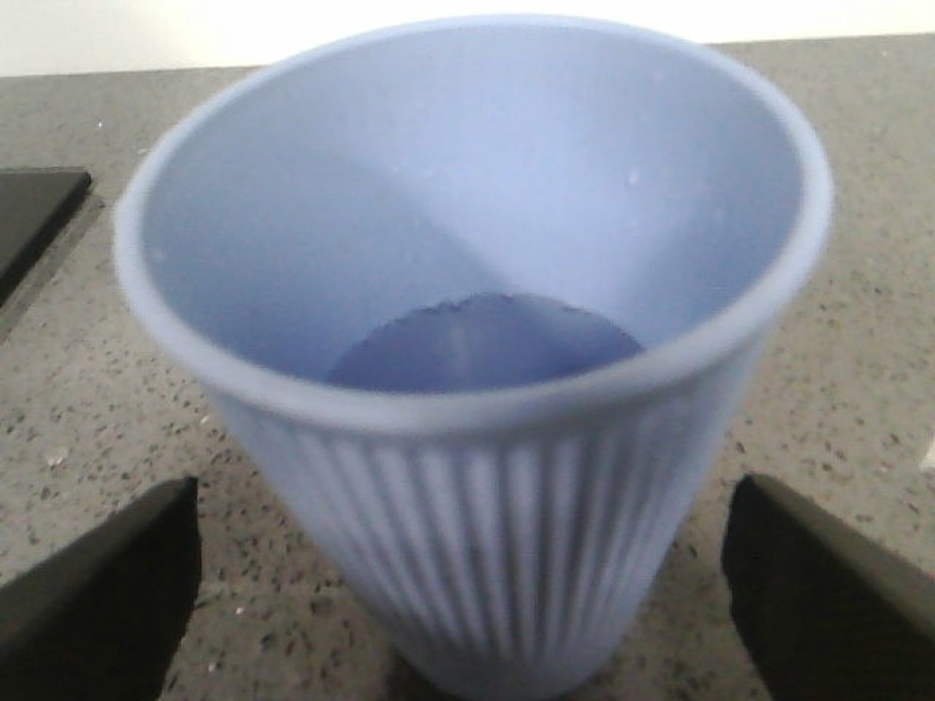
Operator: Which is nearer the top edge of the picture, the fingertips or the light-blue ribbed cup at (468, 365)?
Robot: The light-blue ribbed cup at (468, 365).
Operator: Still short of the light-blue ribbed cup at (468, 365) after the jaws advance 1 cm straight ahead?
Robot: Yes.
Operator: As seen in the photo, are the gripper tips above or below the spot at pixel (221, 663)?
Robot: Above.
